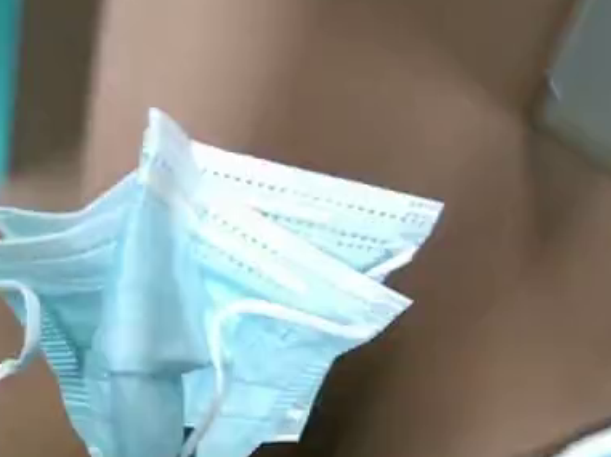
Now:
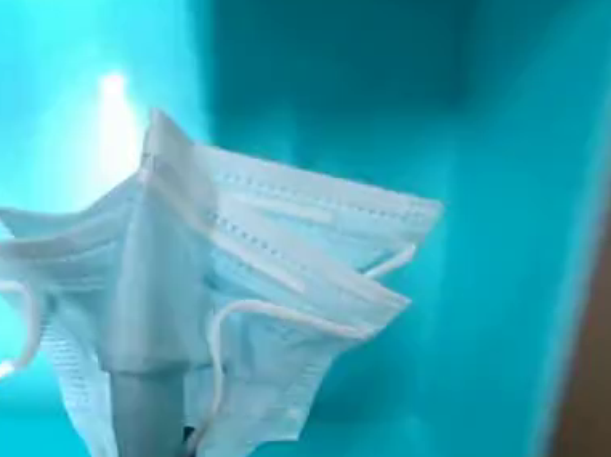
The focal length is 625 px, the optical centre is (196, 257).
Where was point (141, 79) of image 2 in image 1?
out of view
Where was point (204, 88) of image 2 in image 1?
out of view
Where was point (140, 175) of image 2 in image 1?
moved
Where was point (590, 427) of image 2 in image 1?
hidden
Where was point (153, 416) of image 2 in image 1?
moved
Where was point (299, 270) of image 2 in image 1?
moved
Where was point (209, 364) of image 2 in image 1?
moved
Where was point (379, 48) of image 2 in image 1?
out of view
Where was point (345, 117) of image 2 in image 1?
out of view
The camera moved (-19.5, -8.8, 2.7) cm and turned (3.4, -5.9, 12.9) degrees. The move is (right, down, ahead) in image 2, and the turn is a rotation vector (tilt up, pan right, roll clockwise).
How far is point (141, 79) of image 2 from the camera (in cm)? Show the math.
Same point in image 1: out of view, so can't triangulate
Estimated depth ≈ 26.9 cm
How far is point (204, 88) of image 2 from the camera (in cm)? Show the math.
Same point in image 1: out of view, so can't triangulate
Estimated depth ≈ 26.8 cm
